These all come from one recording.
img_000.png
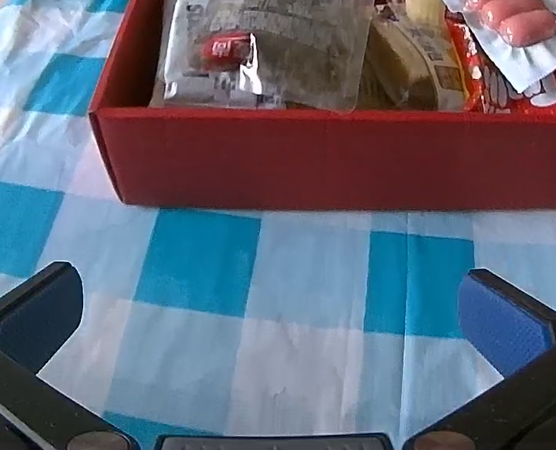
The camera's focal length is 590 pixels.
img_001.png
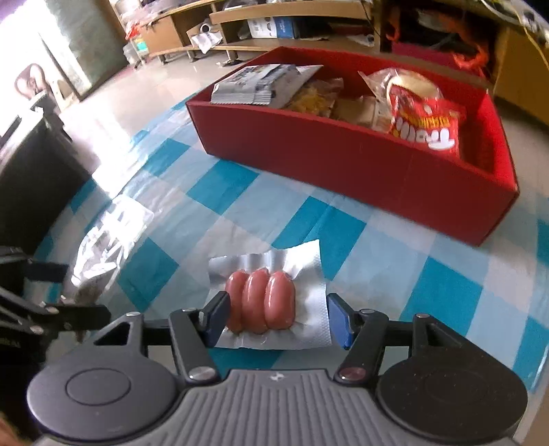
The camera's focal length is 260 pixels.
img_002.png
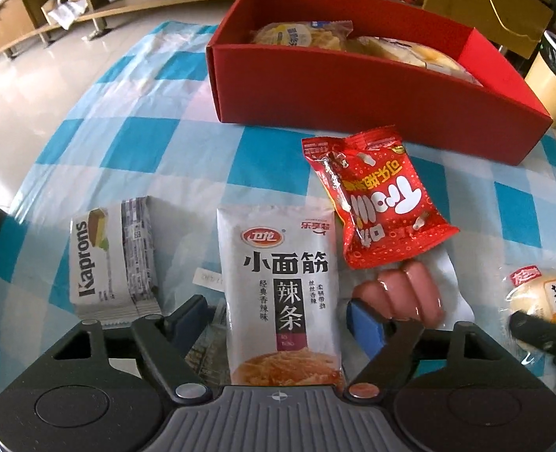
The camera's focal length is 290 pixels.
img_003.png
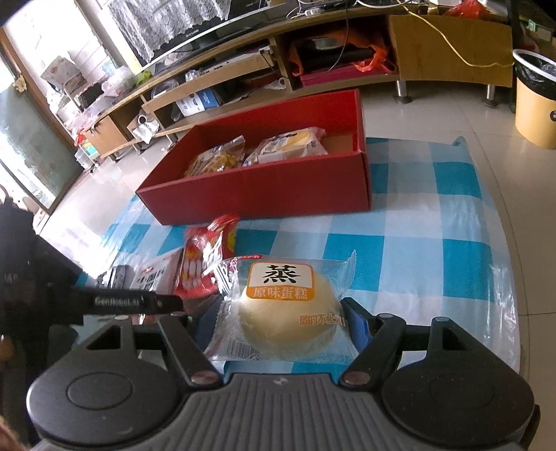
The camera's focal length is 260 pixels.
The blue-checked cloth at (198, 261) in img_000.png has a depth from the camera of 29 cm.
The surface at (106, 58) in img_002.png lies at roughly 71 cm from the camera.
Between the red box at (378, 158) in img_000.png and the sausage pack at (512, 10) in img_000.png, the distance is 12 cm.
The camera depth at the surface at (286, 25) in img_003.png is 62 cm.
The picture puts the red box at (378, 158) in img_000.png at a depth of 26 cm.
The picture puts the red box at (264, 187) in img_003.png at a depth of 25 cm.
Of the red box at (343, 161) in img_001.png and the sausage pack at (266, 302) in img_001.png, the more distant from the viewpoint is the red box.
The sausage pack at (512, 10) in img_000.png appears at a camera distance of 28 cm.
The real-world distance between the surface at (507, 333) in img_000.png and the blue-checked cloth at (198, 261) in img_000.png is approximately 19 cm.
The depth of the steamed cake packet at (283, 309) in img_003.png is 12 cm.
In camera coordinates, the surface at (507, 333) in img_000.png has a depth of 11 cm.
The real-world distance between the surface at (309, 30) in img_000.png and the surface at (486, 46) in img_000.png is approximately 10 cm.
